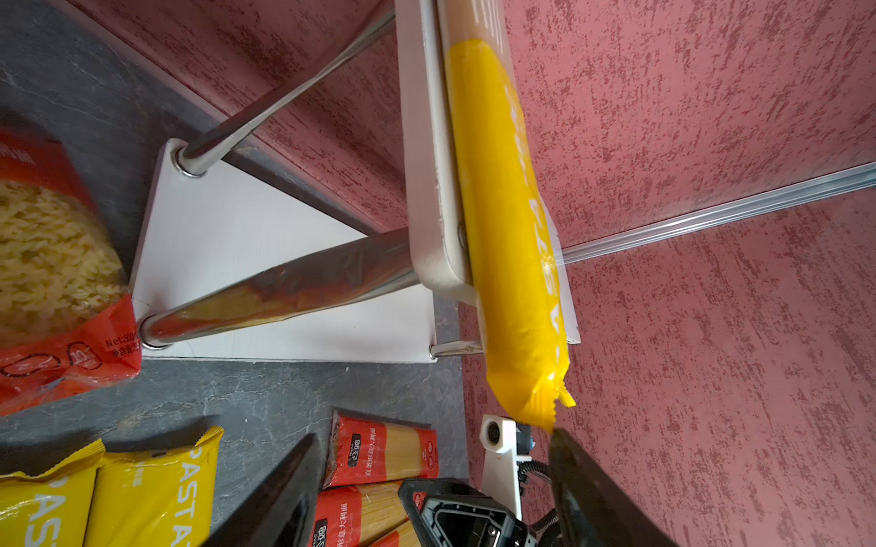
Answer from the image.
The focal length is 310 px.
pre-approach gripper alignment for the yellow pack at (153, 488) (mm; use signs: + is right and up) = -241, -189
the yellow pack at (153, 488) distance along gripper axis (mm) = 101
